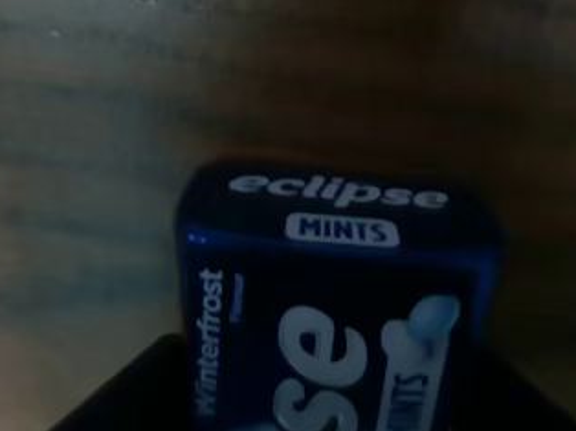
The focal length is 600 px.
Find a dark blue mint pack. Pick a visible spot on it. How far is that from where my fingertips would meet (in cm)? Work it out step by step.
Where the fingertips would meet: at (332, 339), depth ≈ 9.9 cm
Dark blue mint pack: at (340, 261), depth ≈ 6.7 cm
Ahead = object depth - fingertip depth = 6.7 - 9.9 = -3.2 cm
Right of the fingertips ≈ 0.1 cm
Down from the fingertips ≈ -1.9 cm
Total distance = sqrt(ahead^2 + right^2 + down^2) = sqrt((-3.2)^2 + 0.1^2 + (-1.9)^2) = 3.7 cm
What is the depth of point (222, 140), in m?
0.09
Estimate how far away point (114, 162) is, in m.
0.09
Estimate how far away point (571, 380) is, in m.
0.10
